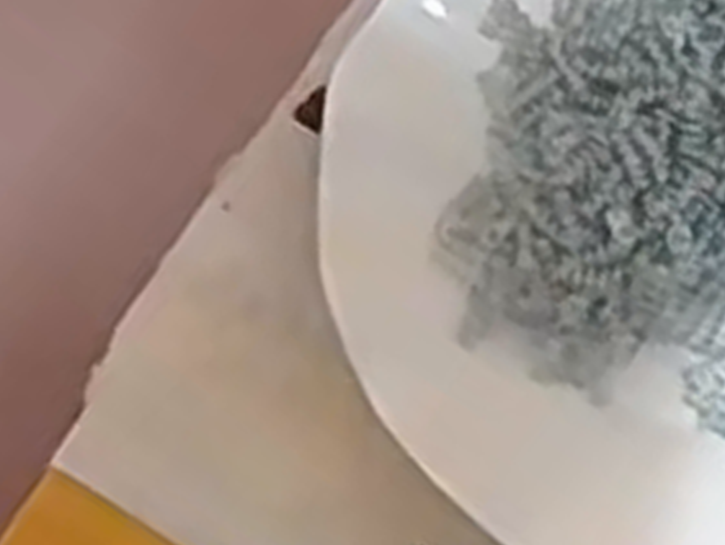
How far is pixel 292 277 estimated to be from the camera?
399mm

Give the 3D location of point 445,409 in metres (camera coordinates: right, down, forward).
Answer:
(0.017, 0.028, 0.369)

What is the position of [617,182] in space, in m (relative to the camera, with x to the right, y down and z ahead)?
(0.056, -0.020, 0.381)

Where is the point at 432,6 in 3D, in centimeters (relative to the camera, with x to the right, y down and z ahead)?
(1.6, -6.0, 39.5)

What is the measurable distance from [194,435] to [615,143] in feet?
0.365

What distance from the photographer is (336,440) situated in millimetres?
380

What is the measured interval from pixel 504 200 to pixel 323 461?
69 mm

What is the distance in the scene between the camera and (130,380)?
397 mm

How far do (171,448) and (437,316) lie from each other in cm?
6.5

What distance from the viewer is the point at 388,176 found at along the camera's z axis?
1.263ft

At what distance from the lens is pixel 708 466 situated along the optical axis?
36.8 centimetres

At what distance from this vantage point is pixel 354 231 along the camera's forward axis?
0.379 metres

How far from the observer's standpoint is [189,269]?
40.7cm

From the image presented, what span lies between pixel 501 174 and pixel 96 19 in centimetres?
63.4

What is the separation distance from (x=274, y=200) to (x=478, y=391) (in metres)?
0.069

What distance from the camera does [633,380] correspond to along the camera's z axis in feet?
1.240

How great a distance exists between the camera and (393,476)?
0.374 metres
